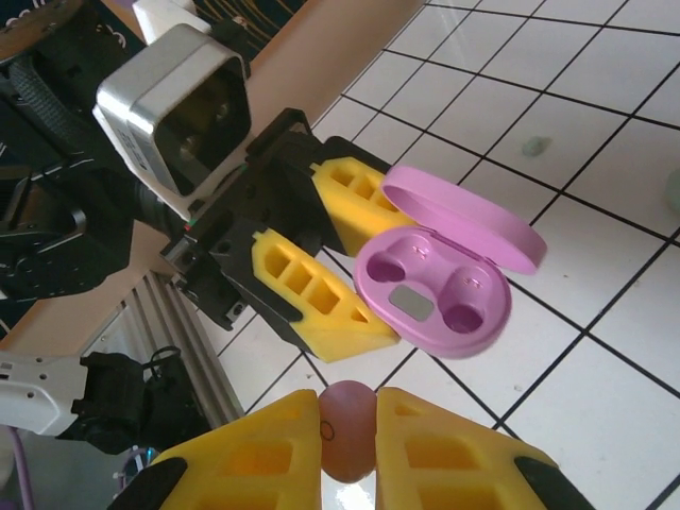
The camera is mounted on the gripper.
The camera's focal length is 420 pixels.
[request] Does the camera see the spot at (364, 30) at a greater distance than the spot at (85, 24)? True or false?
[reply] True
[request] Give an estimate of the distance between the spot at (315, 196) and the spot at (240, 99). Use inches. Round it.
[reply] Straight line: 2 in.
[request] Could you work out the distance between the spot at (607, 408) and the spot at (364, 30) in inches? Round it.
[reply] I get 27 in.
